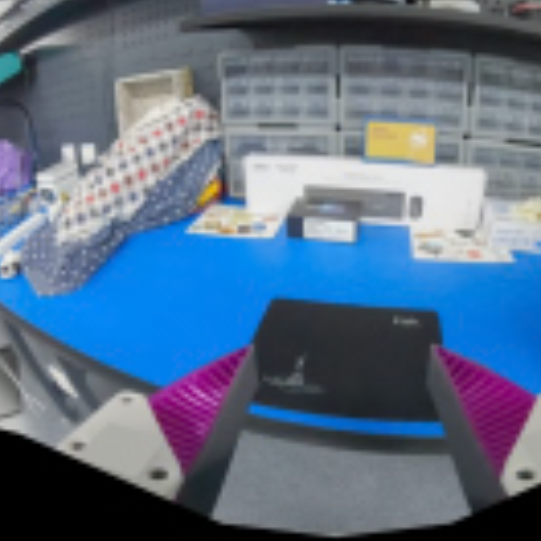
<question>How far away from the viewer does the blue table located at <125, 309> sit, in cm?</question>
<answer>58.6 centimeters</answer>
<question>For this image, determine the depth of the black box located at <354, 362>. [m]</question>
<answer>0.446 meters</answer>
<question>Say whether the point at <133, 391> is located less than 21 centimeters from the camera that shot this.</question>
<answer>No</answer>
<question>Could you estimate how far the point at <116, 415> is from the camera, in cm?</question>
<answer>9.8 centimeters</answer>
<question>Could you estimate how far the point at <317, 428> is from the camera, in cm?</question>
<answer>37.8 centimeters</answer>
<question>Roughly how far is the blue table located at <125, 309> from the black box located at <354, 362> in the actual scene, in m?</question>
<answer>0.387 meters</answer>
